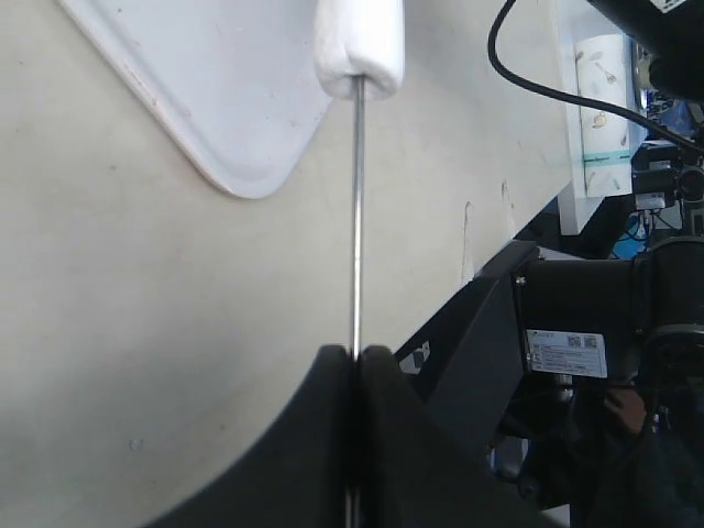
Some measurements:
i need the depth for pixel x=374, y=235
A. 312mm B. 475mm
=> A.
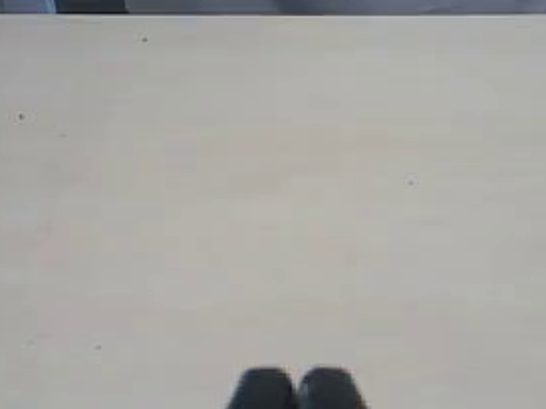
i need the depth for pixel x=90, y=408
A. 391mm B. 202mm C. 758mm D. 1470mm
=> A.
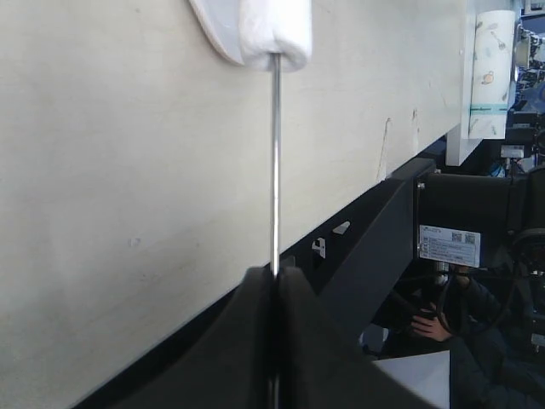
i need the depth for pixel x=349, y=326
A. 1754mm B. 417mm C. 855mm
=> B.
